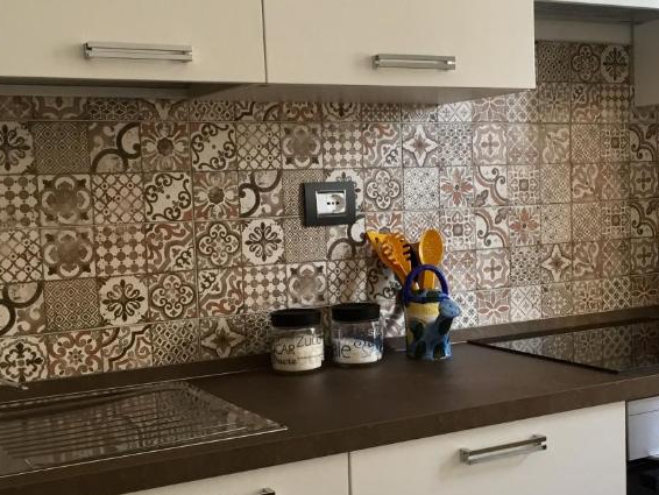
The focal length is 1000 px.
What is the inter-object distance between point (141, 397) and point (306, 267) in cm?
48

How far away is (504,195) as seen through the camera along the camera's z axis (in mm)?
2410

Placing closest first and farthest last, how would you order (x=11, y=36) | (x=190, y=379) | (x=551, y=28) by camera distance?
1. (x=11, y=36)
2. (x=190, y=379)
3. (x=551, y=28)

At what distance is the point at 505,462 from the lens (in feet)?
5.61

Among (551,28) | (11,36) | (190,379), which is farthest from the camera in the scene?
(551,28)

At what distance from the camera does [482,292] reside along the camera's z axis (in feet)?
7.81

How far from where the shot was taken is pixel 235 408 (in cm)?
173

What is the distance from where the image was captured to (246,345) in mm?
2125

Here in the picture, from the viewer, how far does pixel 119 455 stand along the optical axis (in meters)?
1.43

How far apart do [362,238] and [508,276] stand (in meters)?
0.41

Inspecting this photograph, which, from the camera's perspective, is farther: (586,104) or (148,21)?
(586,104)

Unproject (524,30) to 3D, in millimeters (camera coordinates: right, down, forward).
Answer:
(391, -434, 1989)

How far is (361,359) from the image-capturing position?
208 cm

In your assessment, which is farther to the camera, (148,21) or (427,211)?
(427,211)

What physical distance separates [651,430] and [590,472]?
0.16m

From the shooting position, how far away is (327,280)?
7.23 feet

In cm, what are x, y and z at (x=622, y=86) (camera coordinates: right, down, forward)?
(77, -42, 257)

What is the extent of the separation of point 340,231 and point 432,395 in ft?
1.86

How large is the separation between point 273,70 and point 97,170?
1.44 feet

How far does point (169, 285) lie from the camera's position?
6.70 feet

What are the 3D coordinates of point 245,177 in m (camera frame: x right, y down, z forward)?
(-0.18, -0.15, 2.11)

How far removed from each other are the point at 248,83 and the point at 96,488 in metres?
0.75
